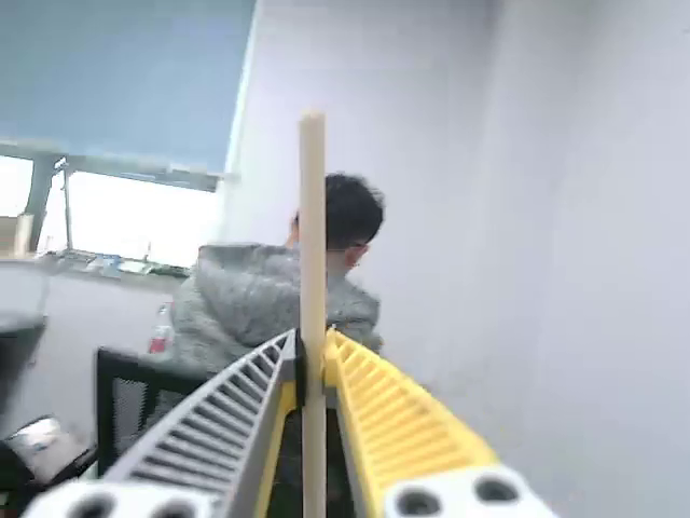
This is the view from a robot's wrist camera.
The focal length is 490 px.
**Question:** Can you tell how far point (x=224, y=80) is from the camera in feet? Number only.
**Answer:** 7

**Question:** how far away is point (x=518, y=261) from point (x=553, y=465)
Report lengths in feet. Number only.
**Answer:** 2

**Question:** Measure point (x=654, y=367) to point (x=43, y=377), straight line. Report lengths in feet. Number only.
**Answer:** 7

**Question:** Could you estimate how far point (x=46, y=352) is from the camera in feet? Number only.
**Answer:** 7

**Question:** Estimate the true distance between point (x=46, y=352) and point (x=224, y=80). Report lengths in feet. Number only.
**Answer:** 5

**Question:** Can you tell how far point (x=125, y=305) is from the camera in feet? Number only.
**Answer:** 7

